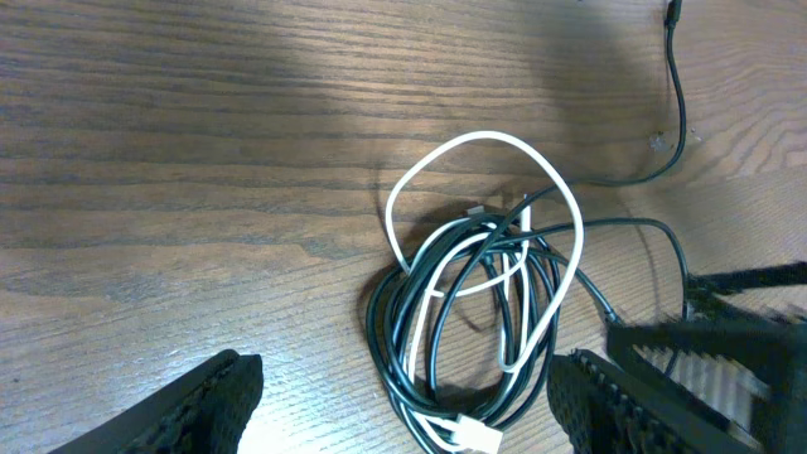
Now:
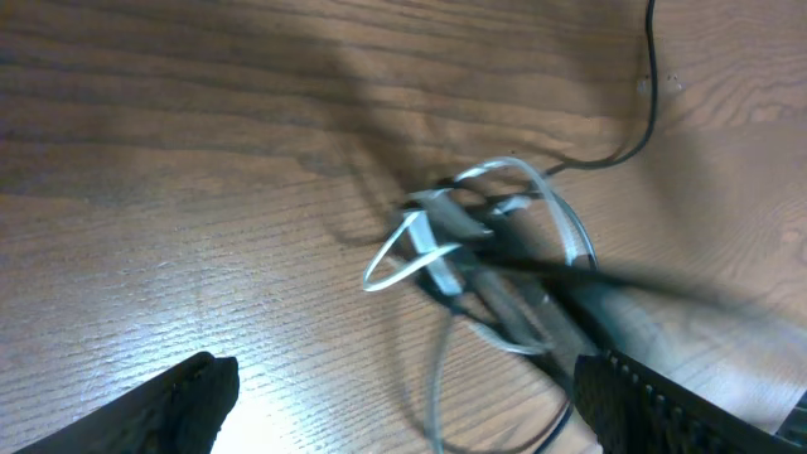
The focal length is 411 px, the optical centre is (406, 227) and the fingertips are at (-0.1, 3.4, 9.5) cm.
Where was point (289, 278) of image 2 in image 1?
[295, 359]
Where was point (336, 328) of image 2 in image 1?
[342, 407]
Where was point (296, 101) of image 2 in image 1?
[301, 191]
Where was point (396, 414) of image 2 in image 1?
out of view
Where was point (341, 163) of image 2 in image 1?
[344, 245]
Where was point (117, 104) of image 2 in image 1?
[138, 208]
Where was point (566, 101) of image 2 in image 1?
[574, 165]
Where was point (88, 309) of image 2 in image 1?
[105, 398]
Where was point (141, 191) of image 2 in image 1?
[157, 284]
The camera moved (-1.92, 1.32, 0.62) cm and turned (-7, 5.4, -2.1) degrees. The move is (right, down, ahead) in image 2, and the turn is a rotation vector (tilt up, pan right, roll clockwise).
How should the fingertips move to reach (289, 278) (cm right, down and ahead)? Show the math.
In image 1: (295, 359)
Lens distortion: small
Without the rotation = (295, 359) rotated by (7, -5.4, 2.1) degrees = (252, 304)
Shift in x = 252 - 289 = -37 px
Pixels from centre = 252 - 406 = -154 px
Depth = (focal length × move right - pixels from centre × move ahead) / shift = (411 × (-1.92) - (-154) × 0.62) / (-37) = (-789.12 - (-95.48)) / (-37) = -693.64 / (-37) = 18.7 cm
Right of the camera = (x - centre x) × depth / focal length = (289 - 406) × 18.7 / 411 = -5.3 cm
Down from the camera = (y - centre y) × depth / focal length = (278 - 227) × 18.7 / 411 = 2.3 cm
Offset = (right, down, depth) - fingertips = (-5.3, 2.3, 18.7) - (-0.1, 3.4, 9.5) = (-5.2, -1.1, 9.2) cm
Between the fingers? no
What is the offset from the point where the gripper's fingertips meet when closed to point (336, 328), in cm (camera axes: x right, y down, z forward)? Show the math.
In image 1: (342, 407)
Lens distortion: small
Without the rotation = (342, 407) rotated by (7, -5.4, 2.1) degrees = (300, 350)
Shift in x = 300 - 336 = -36 px
Pixels from centre = 300 - 406 = -106 px
Depth = (focal length × move right - pixels from centre × move ahead) / shift = (411 × (-1.92) - (-106) × 0.62) / (-36) = (-789.12 - (-65.72)) / (-36) = -723.4 / (-36) = 20.1 cm
Right of the camera = (x - centre x) × depth / focal length = (336 - 406) × 20.1 / 411 = -3.4 cm
Down from the camera = (y - centre y) × depth / focal length = (328 - 227) × 20.1 / 411 = 4.9 cm
Offset = (right, down, depth) - fingertips = (-3.4, 4.9, 20.1) - (-0.1, 3.4, 9.5) = (-3.3, 1.5, 10.6) cm
Between the fingers? no
